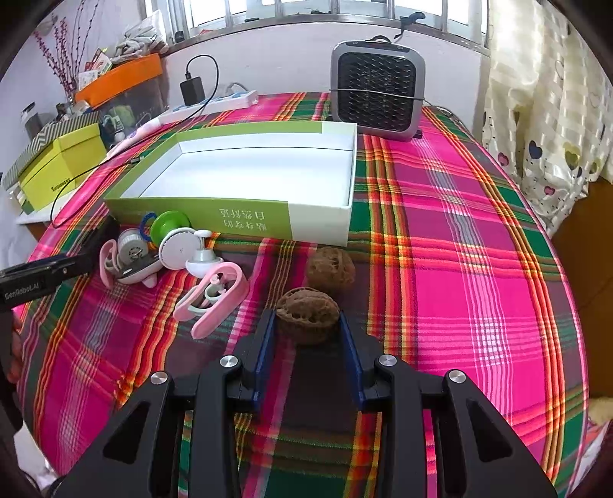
(1) is the plaid worktop near (460, 245) closer than 70 millimetres to the camera
Solution: Nope.
(2) The spot at pixel (370, 103): more than 100 millimetres from the lens or not?
Solution: Yep.
(3) Report the depth value at the spot at pixel (359, 222).
Solution: 173 millimetres.
(4) How much farther from the camera is the spot at pixel (226, 187) than the spot at pixel (310, 414)?
Solution: 116 millimetres.
(5) From where this photo was taken, how far away is the spot at pixel (438, 380)?
Solution: 67 millimetres.
(6) Which would the camera see as farther away: the spot at pixel (233, 177) or the spot at pixel (288, 83)?
Solution: The spot at pixel (288, 83).
(7) Any idea how far the spot at pixel (370, 103) is from the plaid worktop near (460, 245)?
Solution: 196 millimetres.
